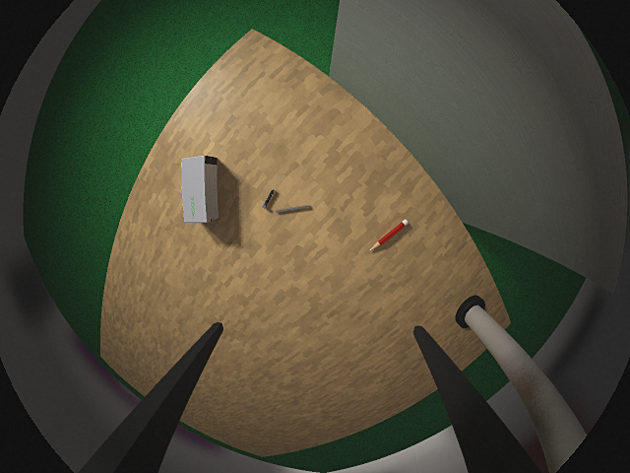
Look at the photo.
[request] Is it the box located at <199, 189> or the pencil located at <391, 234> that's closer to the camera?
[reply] box
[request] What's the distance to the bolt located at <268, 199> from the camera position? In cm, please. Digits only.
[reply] 34.0
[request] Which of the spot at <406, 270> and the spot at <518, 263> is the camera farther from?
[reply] spot at <518, 263>
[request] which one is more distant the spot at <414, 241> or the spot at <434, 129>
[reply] spot at <434, 129>
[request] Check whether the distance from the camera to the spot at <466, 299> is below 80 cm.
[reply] yes
